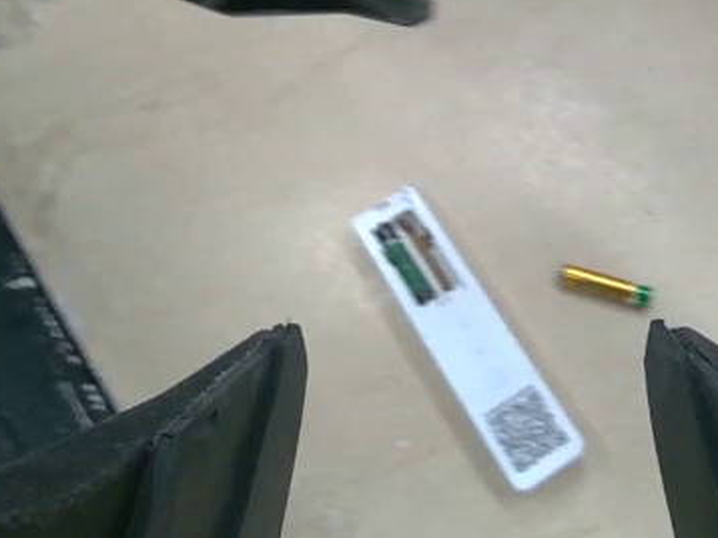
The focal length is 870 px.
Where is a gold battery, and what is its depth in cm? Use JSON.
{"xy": [580, 278], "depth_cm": 41.0}
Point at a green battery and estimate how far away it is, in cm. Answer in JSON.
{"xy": [386, 235], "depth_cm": 41.5}
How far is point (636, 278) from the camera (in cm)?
41.6
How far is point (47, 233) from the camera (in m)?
0.45
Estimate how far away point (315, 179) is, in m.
0.45
